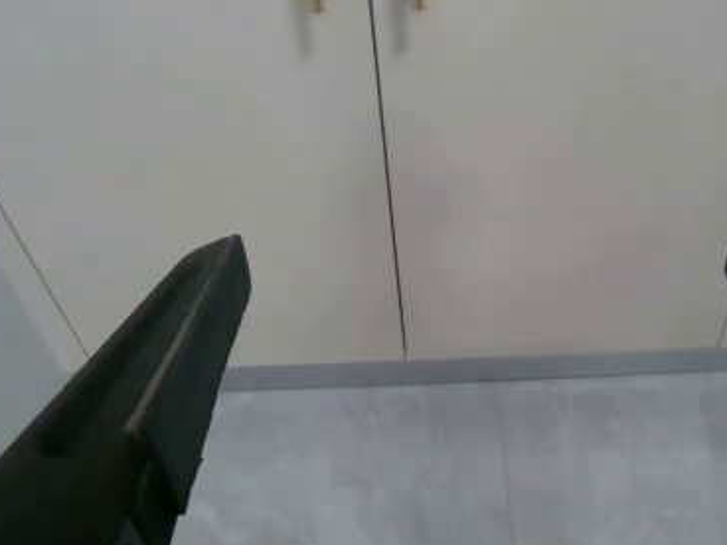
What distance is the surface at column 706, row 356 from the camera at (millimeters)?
It's roughly 849 mm from the lens.
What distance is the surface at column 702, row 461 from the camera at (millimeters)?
It's roughly 785 mm from the lens.
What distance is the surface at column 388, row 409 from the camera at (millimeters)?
It's roughly 893 mm from the lens.
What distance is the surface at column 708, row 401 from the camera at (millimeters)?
It's roughly 841 mm from the lens.
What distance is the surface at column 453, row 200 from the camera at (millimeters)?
It's roughly 643 mm from the lens.
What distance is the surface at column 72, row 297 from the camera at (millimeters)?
It's roughly 739 mm from the lens.
